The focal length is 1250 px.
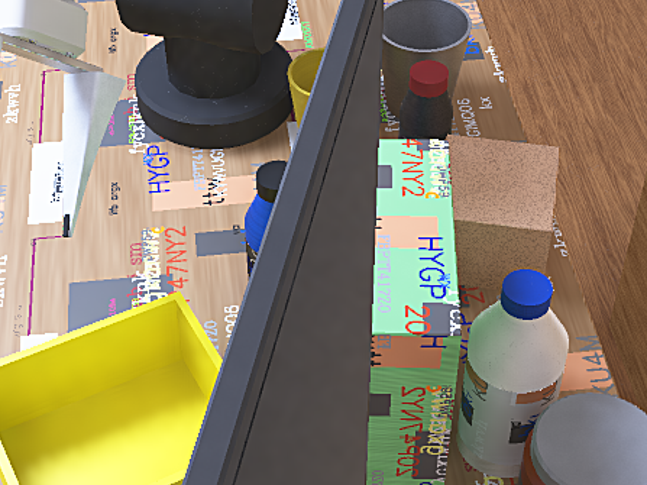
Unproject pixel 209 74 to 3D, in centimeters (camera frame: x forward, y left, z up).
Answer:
(106.2, 9.8, 14.3)

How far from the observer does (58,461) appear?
851 mm

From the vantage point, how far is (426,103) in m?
0.972

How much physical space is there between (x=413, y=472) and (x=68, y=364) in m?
0.255

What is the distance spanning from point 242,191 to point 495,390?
34.5 centimetres

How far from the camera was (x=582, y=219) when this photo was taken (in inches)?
83.55

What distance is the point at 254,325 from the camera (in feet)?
0.887

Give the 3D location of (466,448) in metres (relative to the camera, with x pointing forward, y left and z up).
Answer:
(0.846, -0.097, -0.140)

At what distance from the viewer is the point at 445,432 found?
2.428ft

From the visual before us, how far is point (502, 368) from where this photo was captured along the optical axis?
769 millimetres

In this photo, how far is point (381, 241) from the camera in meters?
0.729

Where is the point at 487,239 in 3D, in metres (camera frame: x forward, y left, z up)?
(0.931, -0.121, 0.002)

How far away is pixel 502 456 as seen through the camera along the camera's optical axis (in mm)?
828

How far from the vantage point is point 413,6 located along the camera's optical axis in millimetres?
1100
